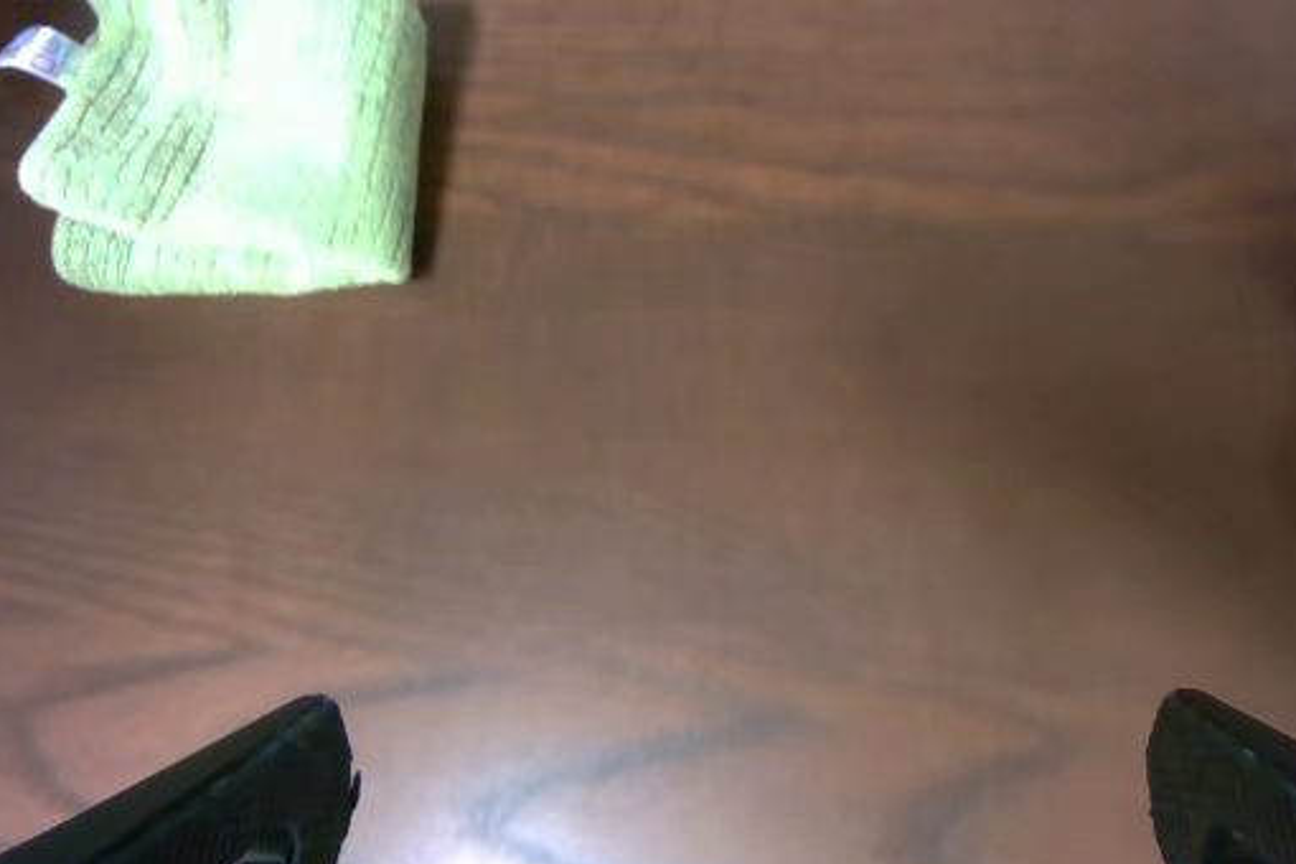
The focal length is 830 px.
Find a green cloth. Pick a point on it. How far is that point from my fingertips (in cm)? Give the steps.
Where the fingertips would meet: pixel (735, 756), depth ≈ 9.5 cm
Green cloth: pixel (222, 153), depth ≈ 32.1 cm
Ahead = object depth − fingertip depth = 32.1 − 9.5 = 22.6 cm
Right of the fingertips ≈ -20.2 cm
Down from the fingertips ≈ -15.3 cm
Total distance = √(ahead² + right² + down²) = √(22.6² + (-20.2)² + (-15.3)²) = 34.0 cm
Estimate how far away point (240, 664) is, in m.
0.299
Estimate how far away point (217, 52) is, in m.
0.327
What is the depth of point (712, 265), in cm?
31.2
